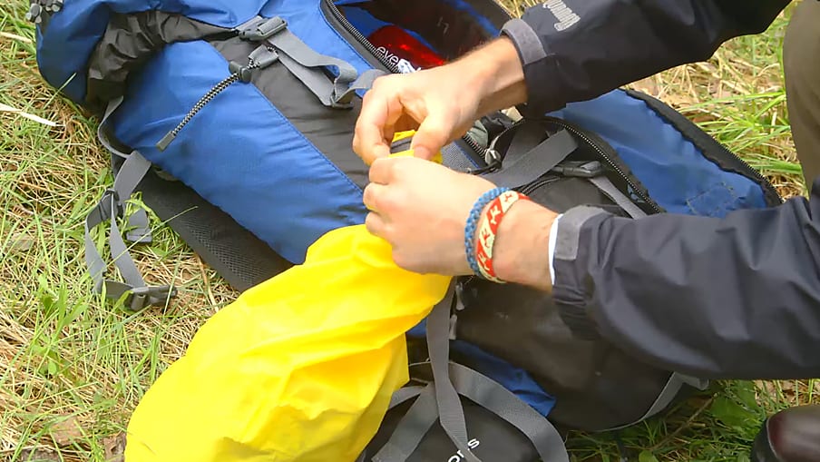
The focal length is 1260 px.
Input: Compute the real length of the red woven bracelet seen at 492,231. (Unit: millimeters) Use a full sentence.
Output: The longest measurement of the red woven bracelet seen at 492,231 is around 65mm.
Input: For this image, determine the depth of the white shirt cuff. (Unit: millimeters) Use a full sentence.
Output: The white shirt cuff sits 910mm from the camera.
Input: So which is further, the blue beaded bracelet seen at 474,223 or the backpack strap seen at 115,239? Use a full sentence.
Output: Between the blue beaded bracelet seen at 474,223 and the backpack strap seen at 115,239, the one lying at greater depth is the backpack strap.
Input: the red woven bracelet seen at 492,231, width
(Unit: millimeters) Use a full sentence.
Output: A grasp on the red woven bracelet seen at 492,231 requires a jaw opening of about 14mm.
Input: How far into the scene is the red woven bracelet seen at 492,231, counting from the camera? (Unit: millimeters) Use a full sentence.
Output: The red woven bracelet seen at 492,231 is at a depth of 927mm.
